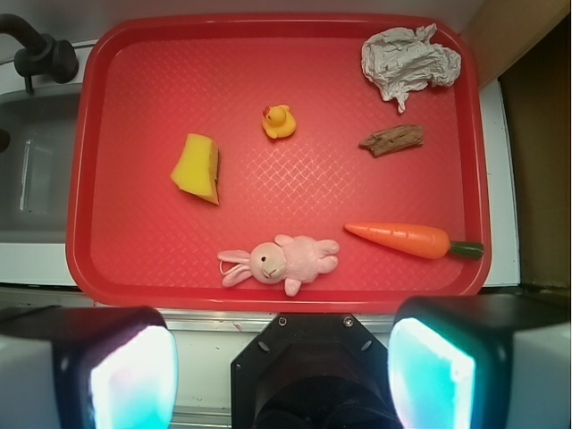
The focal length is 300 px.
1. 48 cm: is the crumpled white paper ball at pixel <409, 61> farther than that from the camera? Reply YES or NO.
NO.
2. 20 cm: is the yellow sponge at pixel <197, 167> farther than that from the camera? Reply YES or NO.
YES.
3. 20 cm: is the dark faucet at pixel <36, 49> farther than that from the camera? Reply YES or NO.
YES.
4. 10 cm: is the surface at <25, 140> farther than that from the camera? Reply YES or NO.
YES.
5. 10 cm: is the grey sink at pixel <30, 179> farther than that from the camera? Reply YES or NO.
YES.
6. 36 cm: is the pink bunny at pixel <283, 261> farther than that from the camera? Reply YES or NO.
NO.
